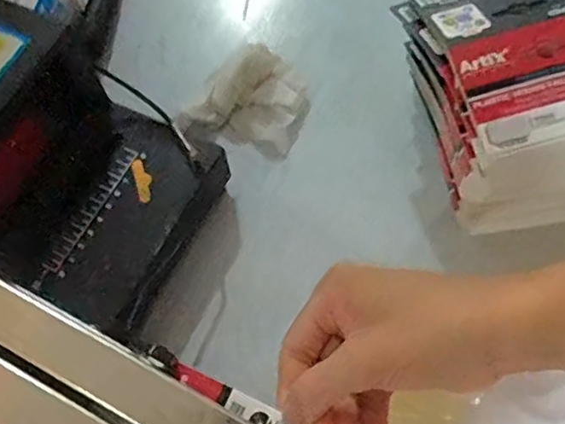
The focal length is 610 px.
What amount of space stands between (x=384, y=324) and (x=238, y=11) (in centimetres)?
34.9

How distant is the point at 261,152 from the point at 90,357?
0.21 m

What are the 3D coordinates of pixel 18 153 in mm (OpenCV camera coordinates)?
(-152, -33, 346)

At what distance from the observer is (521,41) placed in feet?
1.11

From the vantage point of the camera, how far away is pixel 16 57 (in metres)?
0.34

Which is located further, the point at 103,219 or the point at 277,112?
the point at 277,112

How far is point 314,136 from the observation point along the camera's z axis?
17.72 inches

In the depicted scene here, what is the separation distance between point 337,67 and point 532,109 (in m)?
0.19

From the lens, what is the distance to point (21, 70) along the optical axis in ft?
1.13

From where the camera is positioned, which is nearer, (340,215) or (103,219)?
(103,219)

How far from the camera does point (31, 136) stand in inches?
13.84

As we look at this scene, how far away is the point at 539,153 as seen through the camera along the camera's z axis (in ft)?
1.09

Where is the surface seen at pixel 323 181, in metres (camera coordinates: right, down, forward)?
(0.029, -0.022, 0.435)

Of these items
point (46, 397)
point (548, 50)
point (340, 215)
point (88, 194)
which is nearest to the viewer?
point (46, 397)

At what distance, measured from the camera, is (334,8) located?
1.665 feet

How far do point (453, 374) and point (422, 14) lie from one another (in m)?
0.21

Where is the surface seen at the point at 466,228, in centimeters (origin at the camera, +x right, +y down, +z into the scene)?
(11.9, 1.1, 39.9)

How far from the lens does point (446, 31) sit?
1.140 feet

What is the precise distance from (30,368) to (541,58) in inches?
12.01

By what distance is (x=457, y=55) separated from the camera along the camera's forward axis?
339 mm

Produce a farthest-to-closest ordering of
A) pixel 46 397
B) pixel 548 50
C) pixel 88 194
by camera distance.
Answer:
pixel 88 194, pixel 548 50, pixel 46 397

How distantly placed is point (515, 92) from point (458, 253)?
0.358 feet
